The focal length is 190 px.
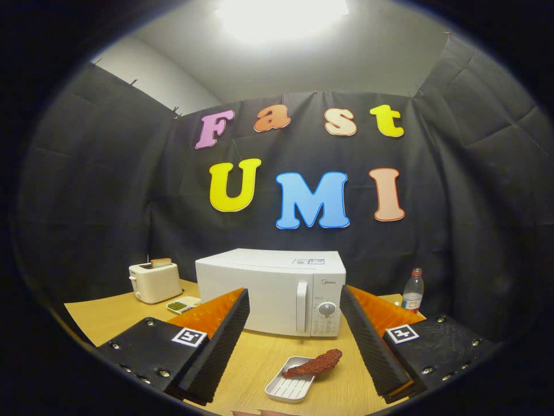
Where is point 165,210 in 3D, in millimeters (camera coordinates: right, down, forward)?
(-687, 11, 1025)

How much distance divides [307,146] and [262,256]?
2.185 feet

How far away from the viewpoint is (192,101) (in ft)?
5.966

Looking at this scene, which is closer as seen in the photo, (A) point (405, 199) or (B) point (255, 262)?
(B) point (255, 262)

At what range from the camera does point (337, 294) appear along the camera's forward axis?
36.1cm

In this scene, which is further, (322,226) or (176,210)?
(176,210)

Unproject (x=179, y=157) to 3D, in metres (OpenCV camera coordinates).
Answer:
(-0.651, -0.385, 1.101)

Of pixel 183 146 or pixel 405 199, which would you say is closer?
pixel 405 199

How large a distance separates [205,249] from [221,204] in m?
0.284

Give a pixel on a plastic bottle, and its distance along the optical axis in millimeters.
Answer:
[412, 290], 343 millimeters

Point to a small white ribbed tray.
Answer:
(289, 386)

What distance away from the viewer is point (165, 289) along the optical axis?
23.33 inches

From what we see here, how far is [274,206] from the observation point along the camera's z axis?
2.910ft

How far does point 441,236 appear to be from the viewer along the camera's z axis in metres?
0.640

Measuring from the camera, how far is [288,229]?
851 millimetres

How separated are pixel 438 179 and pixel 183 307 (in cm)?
129.9

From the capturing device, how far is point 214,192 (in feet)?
3.204

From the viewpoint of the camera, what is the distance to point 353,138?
0.881 metres

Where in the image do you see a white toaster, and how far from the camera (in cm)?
(154, 281), 55.4 cm

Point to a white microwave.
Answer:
(272,292)

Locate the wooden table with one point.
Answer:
[105, 318]

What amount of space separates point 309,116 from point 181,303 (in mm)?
1218
